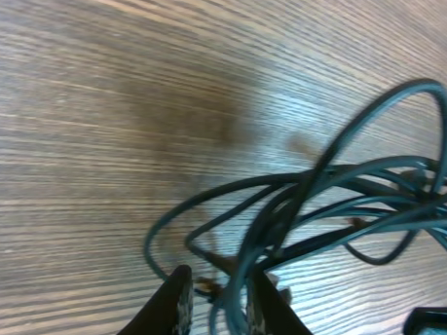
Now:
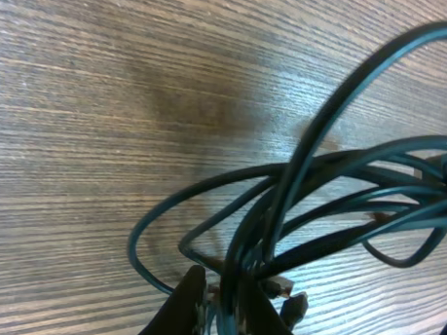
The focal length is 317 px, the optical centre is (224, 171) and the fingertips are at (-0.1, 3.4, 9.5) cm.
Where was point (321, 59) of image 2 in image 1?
[312, 83]
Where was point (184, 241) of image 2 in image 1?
[187, 240]
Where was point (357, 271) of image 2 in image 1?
[336, 271]
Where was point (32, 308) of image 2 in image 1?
[52, 298]
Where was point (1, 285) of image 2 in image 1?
[27, 277]
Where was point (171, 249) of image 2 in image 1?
[176, 248]
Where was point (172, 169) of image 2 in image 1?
[180, 177]
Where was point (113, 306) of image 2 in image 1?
[122, 298]
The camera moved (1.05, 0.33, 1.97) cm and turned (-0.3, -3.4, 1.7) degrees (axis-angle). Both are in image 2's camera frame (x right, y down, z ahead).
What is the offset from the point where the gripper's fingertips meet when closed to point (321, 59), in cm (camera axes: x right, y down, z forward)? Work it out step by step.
In image 1: (312, 83)
Lens distortion: small
With the camera's turn undone = (312, 83) rotated by (0.3, 3.4, -1.7) degrees = (330, 77)
Parallax in y = 77 - 59 = 18 px
Pixels from centre = 77 - 171 = -94 px
Depth = (focal length * move down - pixels from centre * move ahead) / parallax = (317 * 0.33 - (-94) * 1.97) / 18 = (104.61 - (-185.18)) / 18 = 289.79 / 18 = 16.1 cm
Right of the camera = (x - centre x) * depth / focal length = (321 - 224) * 16.1 / 317 = 4.9 cm
Down from the camera = (y - centre y) * depth / focal length = (59 - 171) * 16.1 / 317 = -5.7 cm
Offset = (right, down, depth) - fingertips = (4.9, -5.7, 16.1) - (-0.1, 3.4, 9.5) = (5.0, -9.1, 6.6) cm
If I closed now, would that point be between the fingertips? no
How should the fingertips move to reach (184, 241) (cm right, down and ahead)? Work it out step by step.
In image 1: (187, 240)
Lens distortion: small
With the camera's turn undone = (187, 240) rotated by (0.3, 3.4, -1.7) degrees = (208, 239)
Parallax in x = 208 - 184 = 24 px
Pixels from centre = 208 - 224 = -16 px
Depth = (focal length * move right - pixels from centre * move ahead) / parallax = (317 * 1.05 - (-16) * 1.97) / 24 = (332.85 - (-31.52)) / 24 = 364.37 / 24 = 15.2 cm
Right of the camera = (x - centre x) * depth / focal length = (184 - 224) * 15.2 / 317 = -1.9 cm
Down from the camera = (y - centre y) * depth / focal length = (241 - 171) * 15.2 / 317 = 3.4 cm
Offset = (right, down, depth) - fingertips = (-1.9, 3.4, 15.2) - (-0.1, 3.4, 9.5) = (-1.8, 0.0, 5.7) cm
If I closed now, would that point be between the fingertips? no
